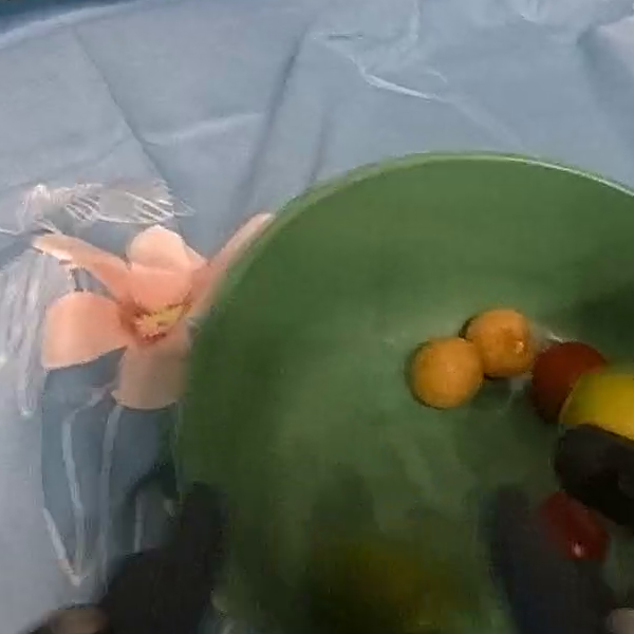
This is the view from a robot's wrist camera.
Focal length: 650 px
Does the orange-yellow fruit located at column 447, row 373 measure less than 5 centimetres from side to side? Return a boolean. Answer: true
How far away from the viewer does the orange-yellow fruit located at column 447, row 373 sit? Answer: Somewhere near 23 centimetres.
